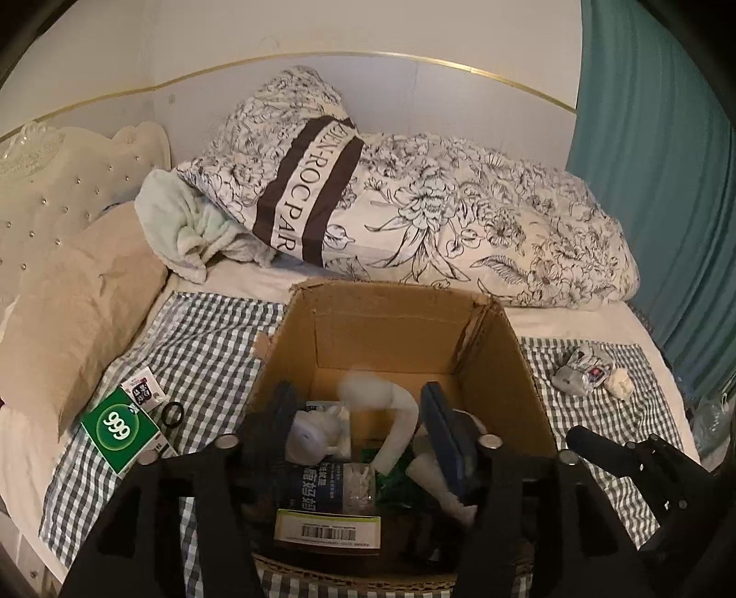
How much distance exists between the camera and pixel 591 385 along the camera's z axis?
32.2 cm

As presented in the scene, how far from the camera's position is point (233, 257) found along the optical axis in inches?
23.13

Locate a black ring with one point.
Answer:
[174,414]

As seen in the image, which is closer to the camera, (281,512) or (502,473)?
(502,473)

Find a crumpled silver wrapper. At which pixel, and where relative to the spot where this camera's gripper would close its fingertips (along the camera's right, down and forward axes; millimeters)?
(580, 373), offset (354, 56, 209)

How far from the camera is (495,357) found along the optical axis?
283mm

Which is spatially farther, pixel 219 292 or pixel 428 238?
pixel 219 292

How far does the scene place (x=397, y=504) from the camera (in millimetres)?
240

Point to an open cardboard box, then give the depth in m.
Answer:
(396, 322), 0.330 m

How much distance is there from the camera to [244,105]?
59.0cm

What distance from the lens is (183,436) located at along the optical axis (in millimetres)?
289

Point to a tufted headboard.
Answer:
(46, 184)

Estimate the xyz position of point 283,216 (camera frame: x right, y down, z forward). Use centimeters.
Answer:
(-12.3, -16.8, 44.8)

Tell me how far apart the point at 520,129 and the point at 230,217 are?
3.822 ft

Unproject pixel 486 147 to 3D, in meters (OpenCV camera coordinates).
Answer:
(0.365, -0.472, 0.632)

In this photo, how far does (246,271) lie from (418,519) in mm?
555

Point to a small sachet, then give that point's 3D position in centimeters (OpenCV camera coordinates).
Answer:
(143, 391), at (-30.8, 10.9, 31.4)

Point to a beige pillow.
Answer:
(78, 299)

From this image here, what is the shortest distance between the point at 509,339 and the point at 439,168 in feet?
1.393

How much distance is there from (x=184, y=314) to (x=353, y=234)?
1.099 ft

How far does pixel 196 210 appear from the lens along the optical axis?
52.3 centimetres

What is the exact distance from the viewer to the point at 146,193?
483mm

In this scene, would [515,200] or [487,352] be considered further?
[515,200]
